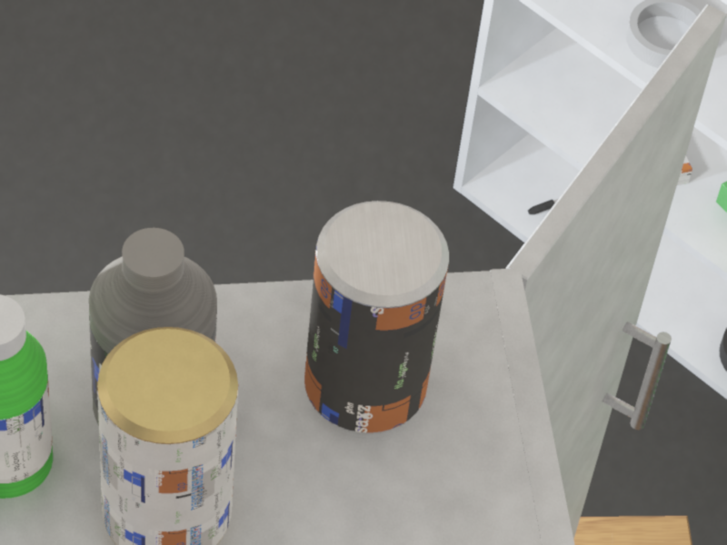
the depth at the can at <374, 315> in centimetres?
About 111 centimetres
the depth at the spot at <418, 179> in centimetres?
About 305 centimetres
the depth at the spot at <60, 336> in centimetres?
About 123 centimetres
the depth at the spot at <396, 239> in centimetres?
About 113 centimetres
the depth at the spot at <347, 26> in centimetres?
About 321 centimetres
